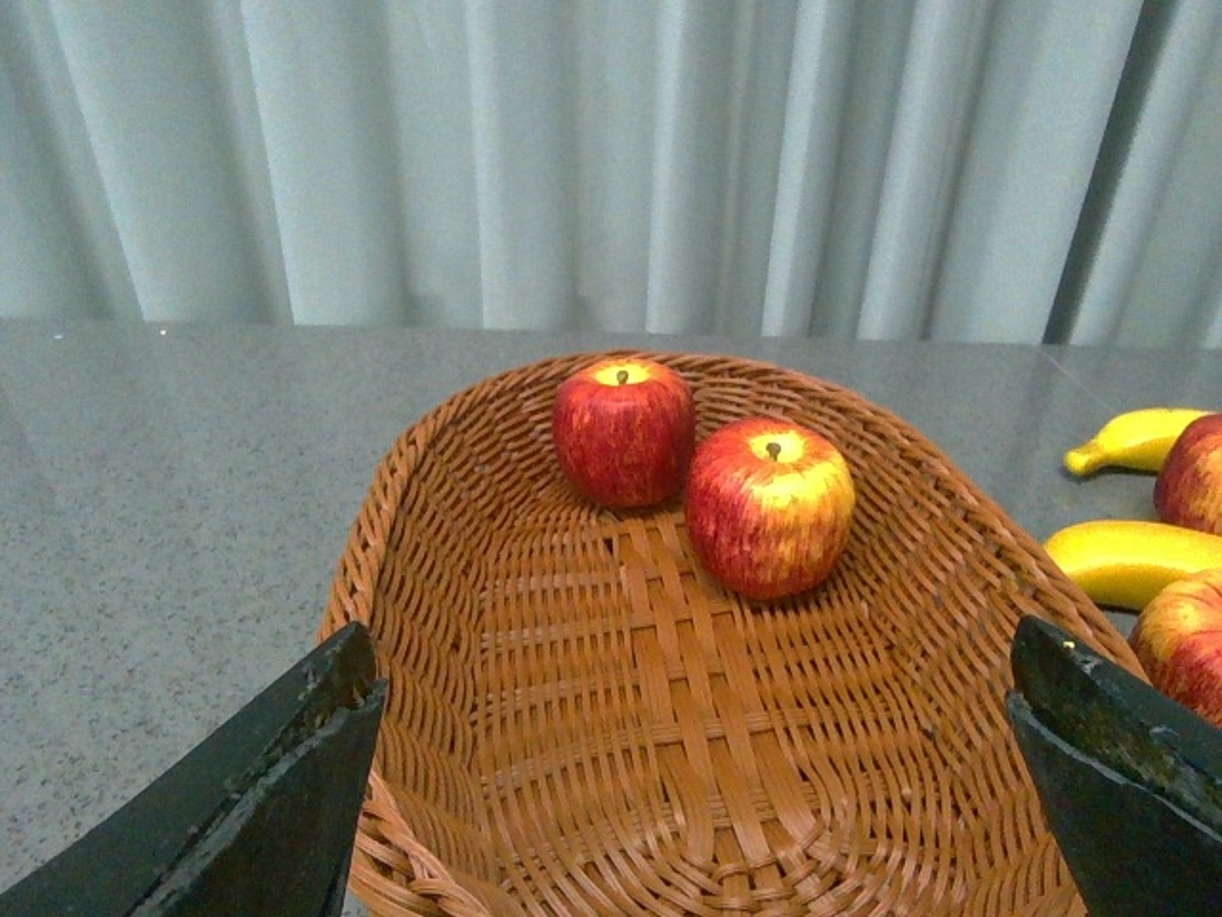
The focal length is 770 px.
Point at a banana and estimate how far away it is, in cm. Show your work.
Position in the image: (1135, 440)
Opposite edges: (1134, 411), (1138, 468)
Apparent size = √((1138 - 1134)² + (468 - 411)²) = 57 px
Physical size ≈ 3.5 cm
Distance = focal length · physical size / apparent size = 770 · 3.5 / 57 = 47.3 cm
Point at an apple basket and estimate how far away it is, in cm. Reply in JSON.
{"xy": [617, 736], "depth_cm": 26.2}
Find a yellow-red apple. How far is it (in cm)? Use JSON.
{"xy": [1177, 635], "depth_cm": 25.2}
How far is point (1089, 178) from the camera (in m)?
0.584
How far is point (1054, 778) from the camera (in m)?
0.090
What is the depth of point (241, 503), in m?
0.413
